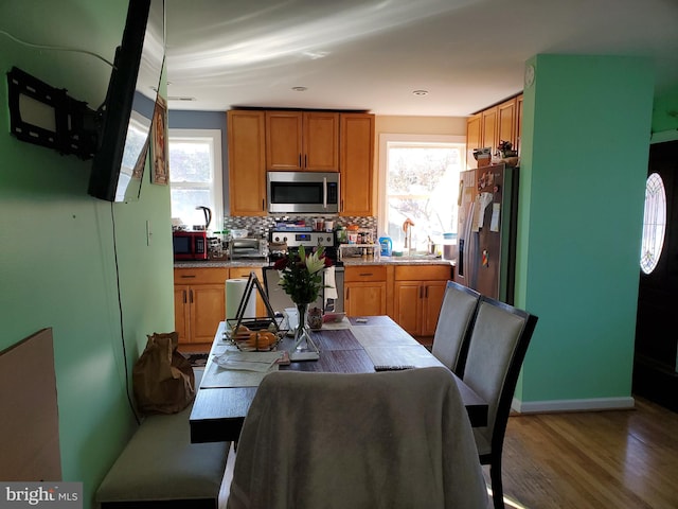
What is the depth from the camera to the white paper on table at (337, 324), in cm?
244.9
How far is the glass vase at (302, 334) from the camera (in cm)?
197.5
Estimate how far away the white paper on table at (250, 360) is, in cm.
184.3
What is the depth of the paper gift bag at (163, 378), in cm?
202.9
